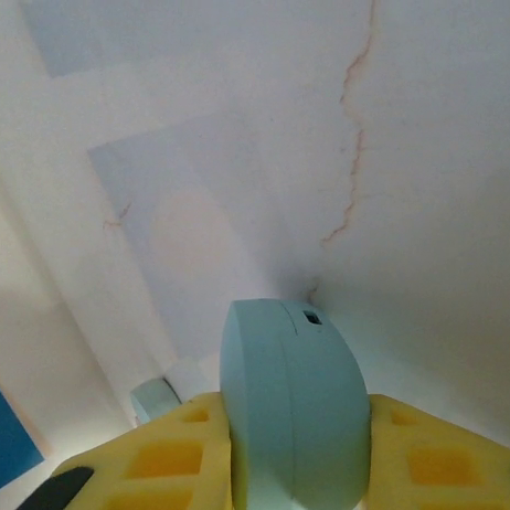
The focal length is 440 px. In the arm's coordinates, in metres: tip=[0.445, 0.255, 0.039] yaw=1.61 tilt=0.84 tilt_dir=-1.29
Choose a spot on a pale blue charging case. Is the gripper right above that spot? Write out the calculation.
Pale blue charging case: at (294, 420)
Spot straight below the gripper: (374, 361)
Error right in the image: about 0.008 m, ignoring height (the point only appears left of the landing spot because of the viewpoint)
Error up in the image: about 0.019 m, ignoring height (the point only appears below the landing spot because of the viewpoint)
Image right, in the arm's axes = (cos(yaw), sin(yaw)) = (cos(1.61), sin(1.61)) = (-0.039, 0.999)
Image up, in the arm's axes = (-sin(yaw), cos(yaw)) = (-0.999, -0.039)
Move = error right * image right + error up * image up = 0.008 * (-0.039, 0.999) + 0.019 * (-0.999, -0.039) = (-0.019, 0.007) m
Target = tip + move = (0.445, 0.255) + (-0.019, 0.007) = (0.426, 0.262) m
Distance to move = sqrt((-0.019)^2 + 0.007^2) = 0.02025 m
Lined up (within 0.02 m)? 0.02025 >= 0.02, so no
